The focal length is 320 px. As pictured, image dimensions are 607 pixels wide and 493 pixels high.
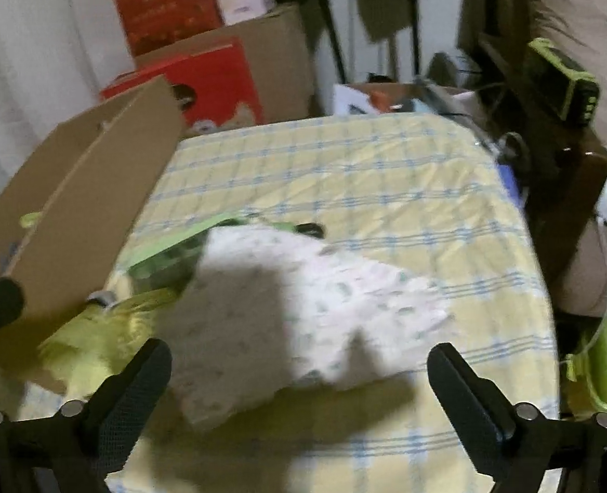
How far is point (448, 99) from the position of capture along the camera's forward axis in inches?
22.55

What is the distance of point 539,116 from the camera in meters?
0.36

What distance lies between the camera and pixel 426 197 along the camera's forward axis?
25.1cm

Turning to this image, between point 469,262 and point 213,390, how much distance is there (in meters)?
0.18

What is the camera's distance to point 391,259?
8.68 inches

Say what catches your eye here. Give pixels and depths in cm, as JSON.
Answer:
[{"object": "white bag", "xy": [308, 306], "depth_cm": 18.8}]

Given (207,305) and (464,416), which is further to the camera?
(207,305)

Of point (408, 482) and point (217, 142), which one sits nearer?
point (408, 482)

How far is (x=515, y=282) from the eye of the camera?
0.605 feet

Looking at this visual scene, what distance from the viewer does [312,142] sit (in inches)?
12.97

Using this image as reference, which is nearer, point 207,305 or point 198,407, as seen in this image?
point 198,407

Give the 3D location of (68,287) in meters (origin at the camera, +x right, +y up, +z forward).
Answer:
(-0.189, -0.032, 0.205)

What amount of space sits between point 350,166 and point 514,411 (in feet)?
0.85

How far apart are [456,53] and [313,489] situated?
1.05 m

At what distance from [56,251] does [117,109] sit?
10.55 inches

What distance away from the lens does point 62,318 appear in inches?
7.69

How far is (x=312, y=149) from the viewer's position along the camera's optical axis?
0.32 m

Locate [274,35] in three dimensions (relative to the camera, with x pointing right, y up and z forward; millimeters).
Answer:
(-59, 433, 551)
